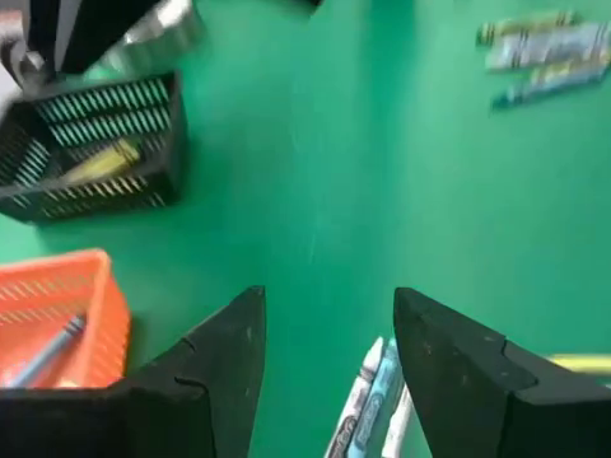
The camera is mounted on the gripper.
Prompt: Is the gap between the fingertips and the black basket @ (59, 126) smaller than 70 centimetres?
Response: yes

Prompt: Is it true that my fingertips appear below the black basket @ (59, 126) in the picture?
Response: yes

